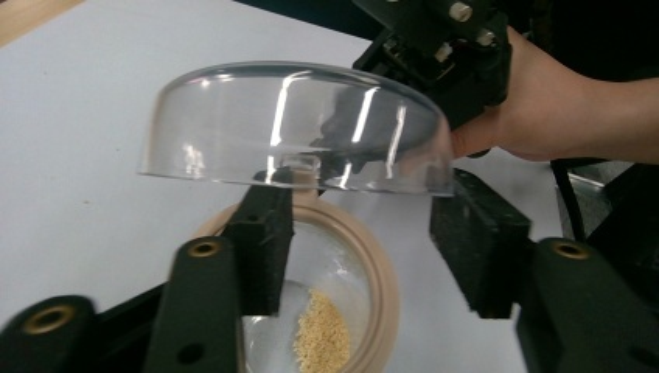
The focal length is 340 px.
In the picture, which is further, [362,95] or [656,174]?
[656,174]

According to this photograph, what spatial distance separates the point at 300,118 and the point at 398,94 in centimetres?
2.2

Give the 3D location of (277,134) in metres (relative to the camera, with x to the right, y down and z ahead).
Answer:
(-0.010, -0.010, 0.068)

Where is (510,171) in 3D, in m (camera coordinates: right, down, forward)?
(0.160, -0.013, 0.297)

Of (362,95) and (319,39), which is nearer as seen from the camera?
(362,95)

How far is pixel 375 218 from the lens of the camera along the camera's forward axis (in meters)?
0.25

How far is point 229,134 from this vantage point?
70mm

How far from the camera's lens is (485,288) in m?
0.08

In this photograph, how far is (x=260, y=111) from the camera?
6.8 cm

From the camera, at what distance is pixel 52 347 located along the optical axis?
53mm

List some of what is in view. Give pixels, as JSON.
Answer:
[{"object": "beige sealing ring", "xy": [381, 272]}, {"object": "clear domed glass lid", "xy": [296, 129]}]

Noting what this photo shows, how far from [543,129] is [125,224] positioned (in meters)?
0.26

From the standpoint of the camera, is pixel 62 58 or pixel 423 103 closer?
pixel 423 103

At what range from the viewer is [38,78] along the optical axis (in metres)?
0.28

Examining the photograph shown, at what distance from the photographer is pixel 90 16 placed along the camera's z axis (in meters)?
0.34

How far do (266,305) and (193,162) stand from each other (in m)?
0.04

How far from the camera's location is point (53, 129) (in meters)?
0.25

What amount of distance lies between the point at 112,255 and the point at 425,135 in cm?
20.8
